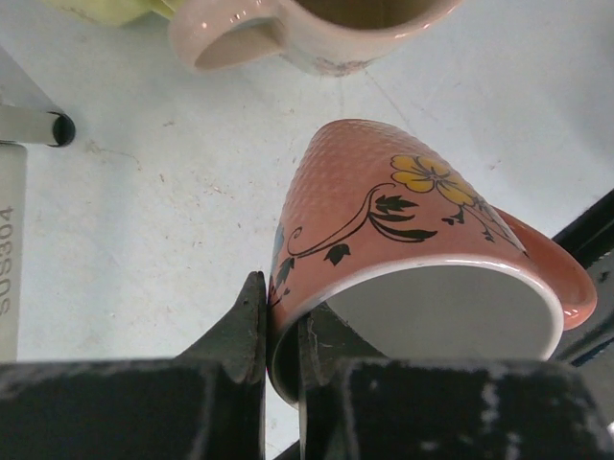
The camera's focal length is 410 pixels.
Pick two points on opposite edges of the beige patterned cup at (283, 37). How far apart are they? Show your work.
Physical span ~ 9.5 cm
Endpoints: (170, 37), (412, 37)
Span in the image = 412 - 170 = 242 px
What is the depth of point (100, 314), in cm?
30.7
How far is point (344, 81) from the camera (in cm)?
27.7
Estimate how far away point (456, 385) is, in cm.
3.2
